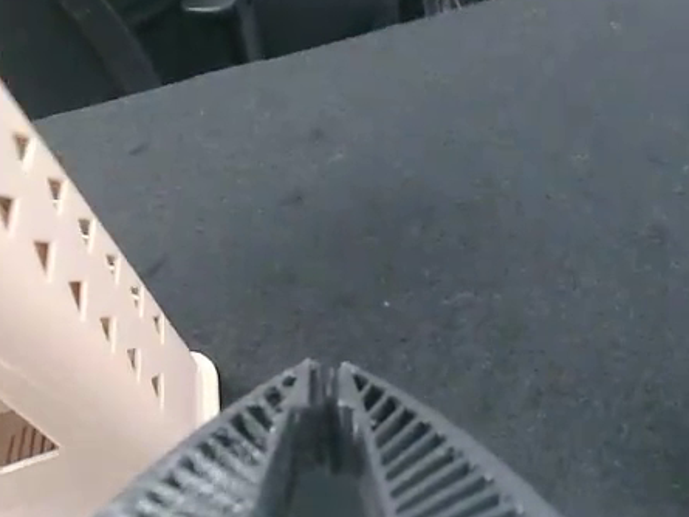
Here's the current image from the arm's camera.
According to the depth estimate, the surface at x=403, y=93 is 0.349 meters from the camera.
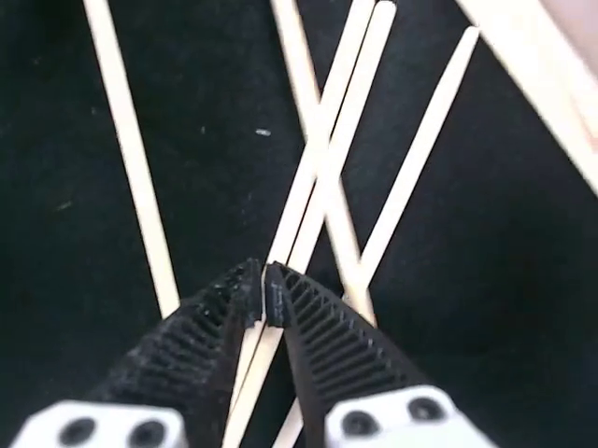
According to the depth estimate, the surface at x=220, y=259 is 0.129 meters from the camera.
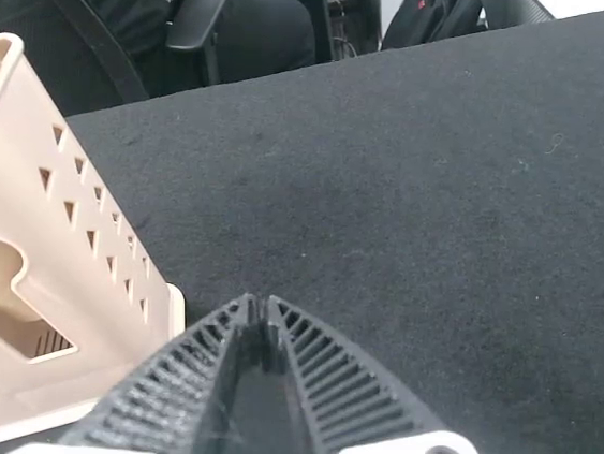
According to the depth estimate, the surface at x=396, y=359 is 0.224 meters from the camera.
